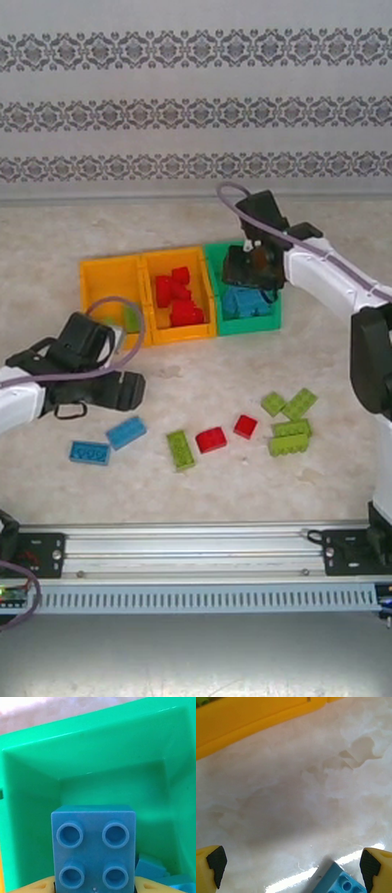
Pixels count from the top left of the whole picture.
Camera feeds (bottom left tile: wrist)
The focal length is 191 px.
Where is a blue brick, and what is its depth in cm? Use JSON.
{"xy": [93, 861], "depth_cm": 7.2}
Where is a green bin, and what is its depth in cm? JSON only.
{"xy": [85, 749], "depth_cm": 12.0}
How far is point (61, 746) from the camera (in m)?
0.11
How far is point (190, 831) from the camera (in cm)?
11.5
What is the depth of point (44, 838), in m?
0.14
